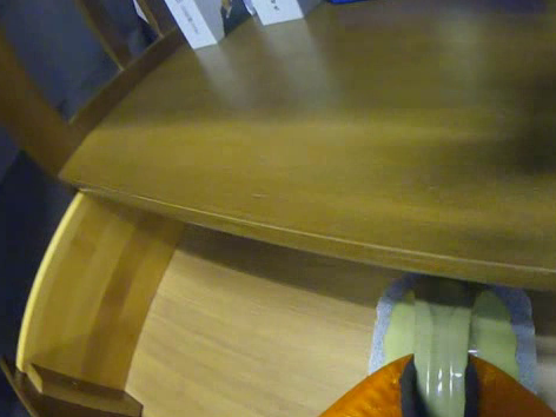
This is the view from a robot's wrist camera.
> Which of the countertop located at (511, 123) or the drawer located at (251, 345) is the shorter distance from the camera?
The countertop
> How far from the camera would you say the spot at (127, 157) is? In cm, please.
21.9cm
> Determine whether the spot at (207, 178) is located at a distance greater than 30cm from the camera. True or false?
False
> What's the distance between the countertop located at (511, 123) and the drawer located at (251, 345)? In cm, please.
21.5cm
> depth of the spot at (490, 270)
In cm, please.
8.4cm
